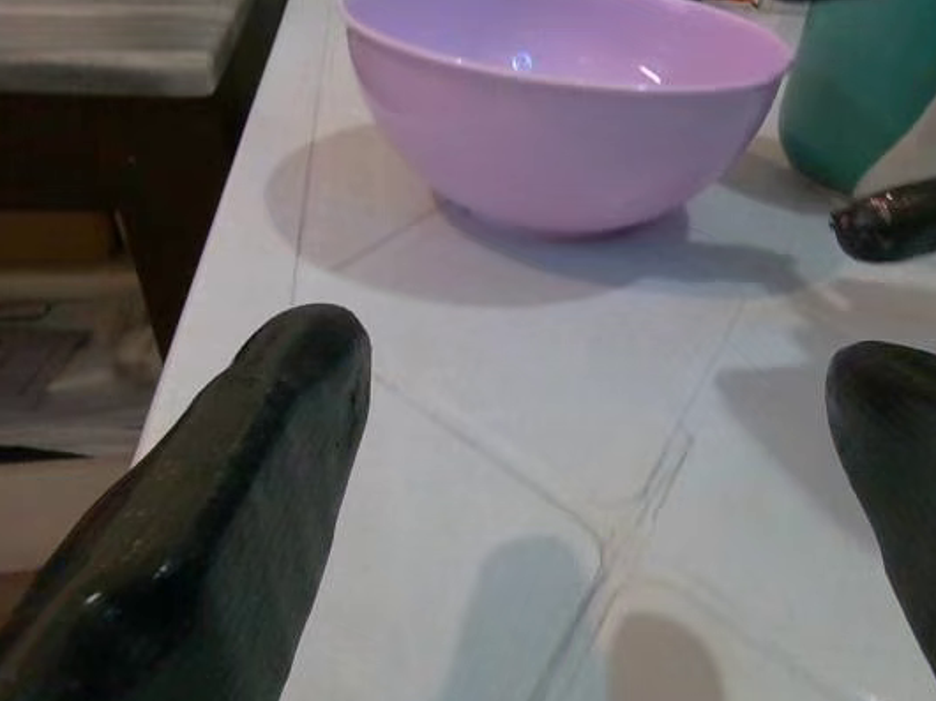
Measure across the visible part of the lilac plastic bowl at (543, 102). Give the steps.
Physical span ≈ 12.8 cm
Endpoints: (359, 78), (755, 131)
Span in the image = sqrt((755 - 359)^2 + (131 - 78)^2) = 400 px
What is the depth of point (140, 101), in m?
0.345
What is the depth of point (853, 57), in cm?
26.4
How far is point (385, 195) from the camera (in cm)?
28.0
